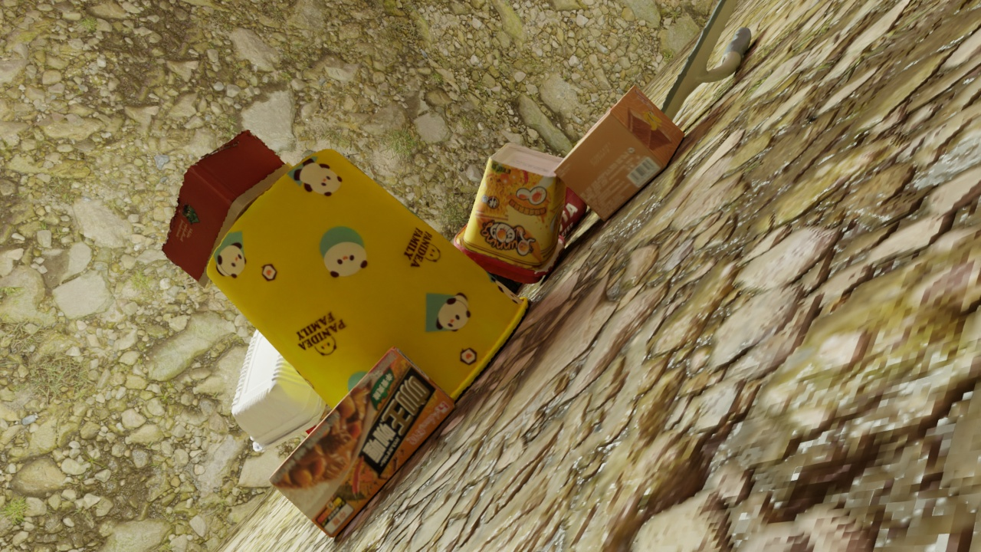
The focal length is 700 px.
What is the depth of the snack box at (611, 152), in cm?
73.3
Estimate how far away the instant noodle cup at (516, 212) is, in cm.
79.0
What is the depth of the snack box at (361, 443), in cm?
60.1
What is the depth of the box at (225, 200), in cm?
71.0
